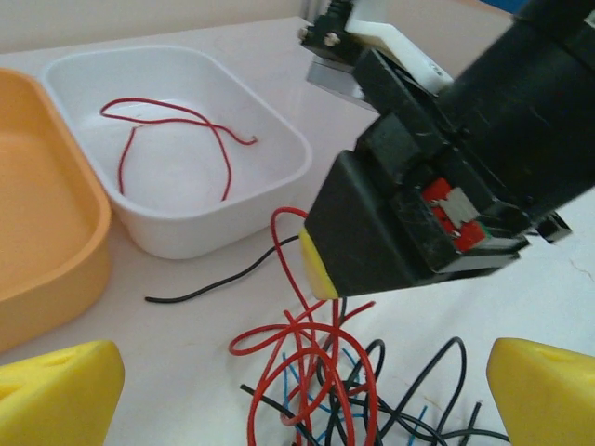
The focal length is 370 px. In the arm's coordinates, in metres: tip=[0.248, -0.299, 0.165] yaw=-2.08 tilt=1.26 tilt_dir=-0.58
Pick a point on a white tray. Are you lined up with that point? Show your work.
White tray: pixel (300, 158)
Where the gripper would land if lowered straight down: below the picture
Error right in the picture ≈ 0.016 m
Error up in the picture ≈ 0.219 m
Picture right, in the arm's axes = (cos(yaw), sin(yaw)) = (cos(-2.08), sin(-2.08)) = (-0.487, -0.873)
Picture up, in the arm's axes = (-sin(yaw), cos(yaw)) = (0.873, -0.487)
Move = error right * picture right + error up * picture up = 0.016 * (-0.487, -0.873) + 0.219 * (0.873, -0.487) = (0.183, -0.121) m
Target = tip + move = (0.248, -0.299) + (0.183, -0.121) = (0.431, -0.420) m
Length of the move = sqrt(0.183^2 + (-0.121)^2) = 0.219 m
Lined up (within 0.02 m)? 0.219 >= 0.02, so no
